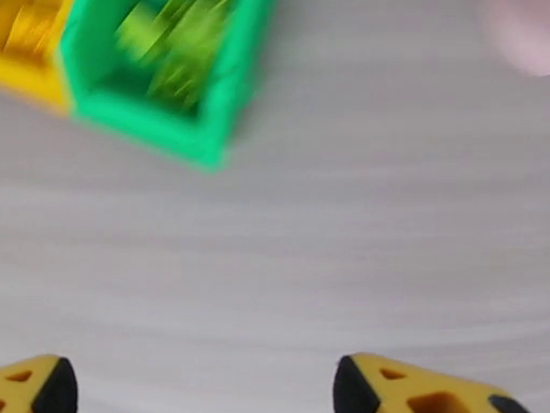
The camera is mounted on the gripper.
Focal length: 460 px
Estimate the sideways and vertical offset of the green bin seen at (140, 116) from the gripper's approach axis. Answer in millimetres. left 48 / down 27
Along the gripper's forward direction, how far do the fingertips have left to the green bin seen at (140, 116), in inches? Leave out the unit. 8.6
